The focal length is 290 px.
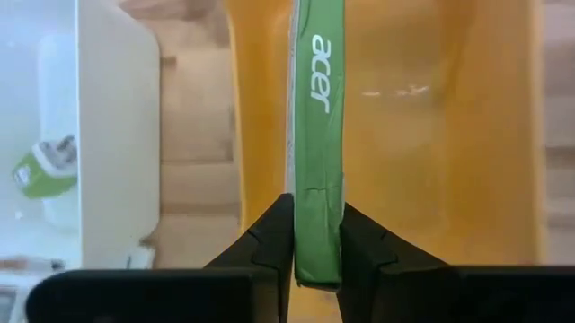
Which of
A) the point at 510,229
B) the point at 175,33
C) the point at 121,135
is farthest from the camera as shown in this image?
the point at 175,33

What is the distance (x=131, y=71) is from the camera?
0.20 m

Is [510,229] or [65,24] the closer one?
[510,229]

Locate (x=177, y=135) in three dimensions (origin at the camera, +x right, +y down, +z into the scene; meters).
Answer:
(-0.090, -0.022, 0.240)

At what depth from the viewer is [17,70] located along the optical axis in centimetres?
24.7

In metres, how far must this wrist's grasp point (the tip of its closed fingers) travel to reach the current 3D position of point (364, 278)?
0.04

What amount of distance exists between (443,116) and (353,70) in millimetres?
69

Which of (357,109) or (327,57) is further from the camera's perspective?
(357,109)

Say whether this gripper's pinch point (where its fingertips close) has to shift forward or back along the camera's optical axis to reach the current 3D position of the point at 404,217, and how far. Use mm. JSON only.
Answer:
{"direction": "forward", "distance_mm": 95}

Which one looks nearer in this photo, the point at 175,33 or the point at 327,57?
the point at 327,57

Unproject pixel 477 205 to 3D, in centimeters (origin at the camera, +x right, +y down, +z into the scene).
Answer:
(11.9, 2.7, 18.0)

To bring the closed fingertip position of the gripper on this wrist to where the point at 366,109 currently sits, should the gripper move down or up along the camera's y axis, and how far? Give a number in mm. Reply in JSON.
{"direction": "up", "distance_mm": 56}

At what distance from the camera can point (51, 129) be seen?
0.870 ft

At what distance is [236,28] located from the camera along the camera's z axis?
174mm

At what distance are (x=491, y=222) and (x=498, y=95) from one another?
76mm

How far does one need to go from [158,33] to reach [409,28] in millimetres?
193

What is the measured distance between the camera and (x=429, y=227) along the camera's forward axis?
20.1cm

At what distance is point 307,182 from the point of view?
79 millimetres

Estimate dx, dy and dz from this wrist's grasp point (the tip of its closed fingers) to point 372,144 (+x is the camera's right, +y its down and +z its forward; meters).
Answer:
(0.050, -0.032, 0.099)

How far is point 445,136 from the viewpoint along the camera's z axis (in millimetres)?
197

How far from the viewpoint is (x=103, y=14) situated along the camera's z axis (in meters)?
0.17

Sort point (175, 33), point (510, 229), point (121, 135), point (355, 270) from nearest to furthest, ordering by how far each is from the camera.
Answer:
1. point (355, 270)
2. point (510, 229)
3. point (121, 135)
4. point (175, 33)

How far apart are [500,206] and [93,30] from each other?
25.9 centimetres

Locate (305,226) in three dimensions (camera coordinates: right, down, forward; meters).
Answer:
(0.005, 0.017, 0.077)

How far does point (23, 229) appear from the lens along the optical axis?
0.926ft

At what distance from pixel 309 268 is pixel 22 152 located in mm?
307

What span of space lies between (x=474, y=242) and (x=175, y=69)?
25.0cm
